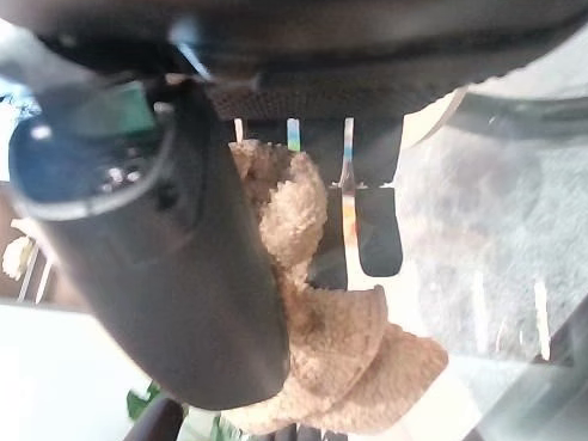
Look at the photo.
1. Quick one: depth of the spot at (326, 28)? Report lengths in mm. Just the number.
51
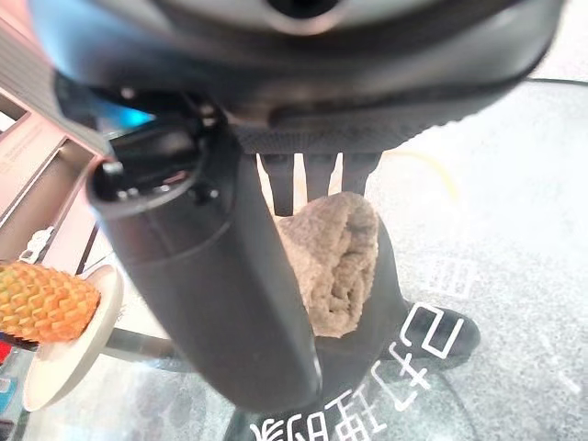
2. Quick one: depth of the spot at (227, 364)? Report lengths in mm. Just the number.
74
